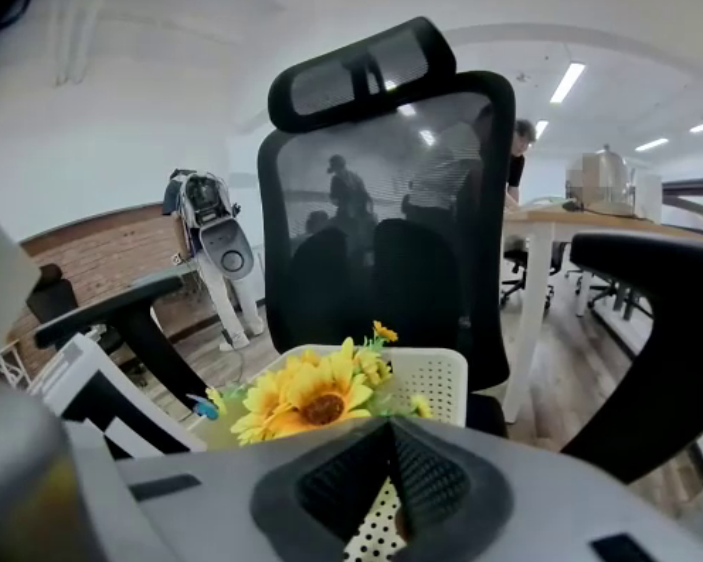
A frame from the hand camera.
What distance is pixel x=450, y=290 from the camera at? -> 28.3 cm
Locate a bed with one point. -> I can't answer that: there isn't a bed in the photo.
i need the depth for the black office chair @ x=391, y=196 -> 31.7 cm
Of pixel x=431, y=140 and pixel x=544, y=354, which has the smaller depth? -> pixel x=431, y=140
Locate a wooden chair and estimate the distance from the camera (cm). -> I don't see a wooden chair.
